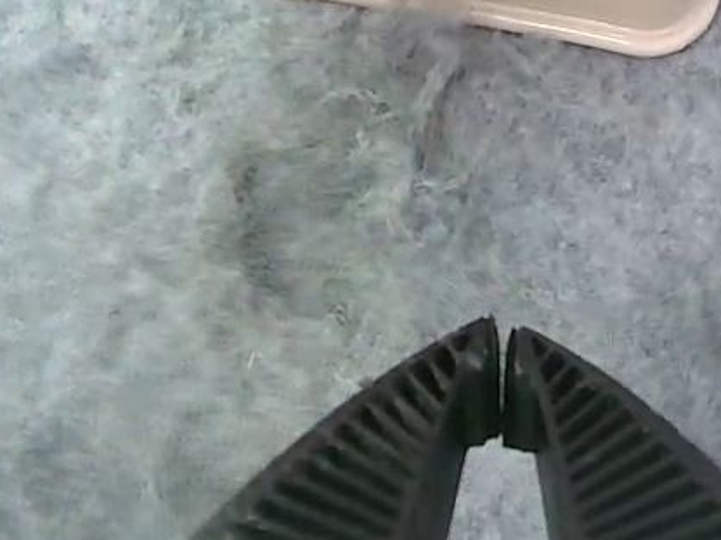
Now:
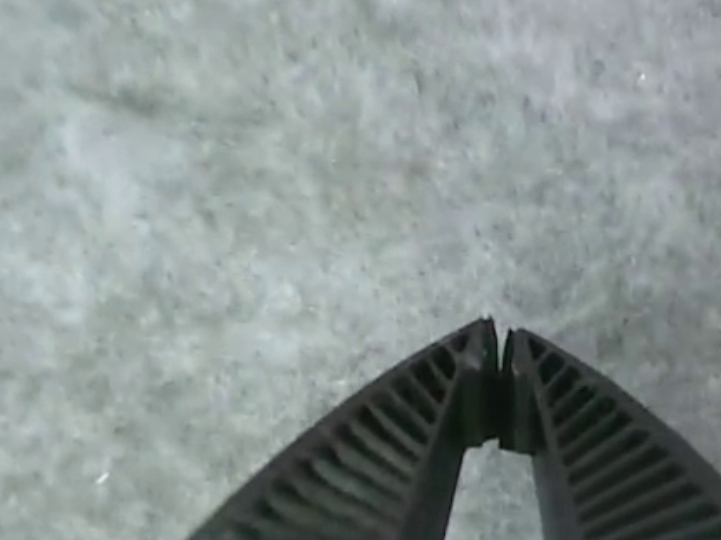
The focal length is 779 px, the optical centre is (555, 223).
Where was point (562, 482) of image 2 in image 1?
on the gripper
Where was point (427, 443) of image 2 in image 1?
on the gripper
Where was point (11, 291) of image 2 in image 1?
hidden
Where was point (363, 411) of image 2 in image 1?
on the gripper
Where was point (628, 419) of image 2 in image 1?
on the gripper
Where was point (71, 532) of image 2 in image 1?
out of view
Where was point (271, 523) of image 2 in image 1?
on the gripper
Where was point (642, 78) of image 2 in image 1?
out of view
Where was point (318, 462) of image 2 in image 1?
on the gripper
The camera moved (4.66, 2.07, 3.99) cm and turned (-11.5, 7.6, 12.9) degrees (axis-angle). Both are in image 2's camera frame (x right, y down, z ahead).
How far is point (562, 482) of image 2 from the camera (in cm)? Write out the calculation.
Match in image 1: it moves with the camera, so can't triangulate
Depth ≈ 9.6 cm
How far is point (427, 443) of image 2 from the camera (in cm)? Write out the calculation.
Match in image 1: it moves with the camera, so can't triangulate
Depth ≈ 10.0 cm
